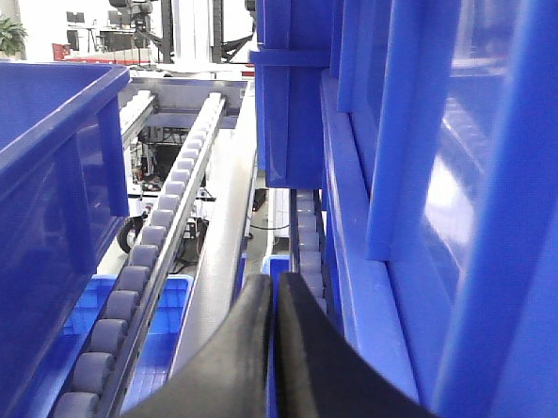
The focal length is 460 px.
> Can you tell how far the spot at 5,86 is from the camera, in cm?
~46.5 cm
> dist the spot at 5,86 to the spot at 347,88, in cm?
~34.6 cm
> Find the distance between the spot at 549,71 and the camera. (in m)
~0.098 m
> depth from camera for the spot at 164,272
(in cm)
~48.2 cm
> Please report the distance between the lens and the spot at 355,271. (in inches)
~7.9 in
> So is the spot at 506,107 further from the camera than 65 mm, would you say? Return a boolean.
True
